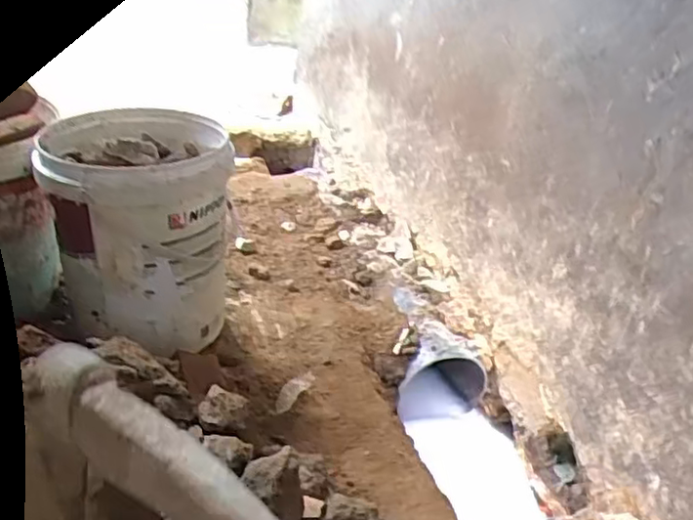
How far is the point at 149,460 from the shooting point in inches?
17.68

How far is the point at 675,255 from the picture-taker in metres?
1.00

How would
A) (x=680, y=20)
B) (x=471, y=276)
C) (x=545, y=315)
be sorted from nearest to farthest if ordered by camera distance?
(x=680, y=20) < (x=545, y=315) < (x=471, y=276)

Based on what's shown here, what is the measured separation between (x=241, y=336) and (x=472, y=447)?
0.52 meters

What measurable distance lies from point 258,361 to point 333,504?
381mm

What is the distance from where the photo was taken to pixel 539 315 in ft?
4.31

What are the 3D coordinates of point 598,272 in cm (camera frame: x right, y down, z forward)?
(42.8, 2.1, 116.6)

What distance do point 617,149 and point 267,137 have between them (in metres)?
1.69

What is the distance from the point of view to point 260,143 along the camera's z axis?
256.2 cm

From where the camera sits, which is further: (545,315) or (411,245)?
(411,245)

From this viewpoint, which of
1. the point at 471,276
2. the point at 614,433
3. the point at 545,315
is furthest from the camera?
the point at 471,276

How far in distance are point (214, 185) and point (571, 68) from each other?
69.2 centimetres

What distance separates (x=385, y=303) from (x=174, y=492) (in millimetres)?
1142

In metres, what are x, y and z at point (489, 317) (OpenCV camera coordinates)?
(0.305, 0.122, 1.468)

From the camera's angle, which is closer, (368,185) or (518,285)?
(518,285)

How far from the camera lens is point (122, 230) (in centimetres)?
103.9

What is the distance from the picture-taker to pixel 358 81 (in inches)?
85.03

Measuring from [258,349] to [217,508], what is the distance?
2.867 feet

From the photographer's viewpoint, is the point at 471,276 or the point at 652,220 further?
the point at 471,276

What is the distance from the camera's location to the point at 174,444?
0.45 m

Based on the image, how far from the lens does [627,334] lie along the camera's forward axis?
1111 millimetres

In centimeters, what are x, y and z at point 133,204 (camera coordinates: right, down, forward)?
(-31.9, -8.3, 102.9)

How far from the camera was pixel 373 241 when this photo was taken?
5.818 feet
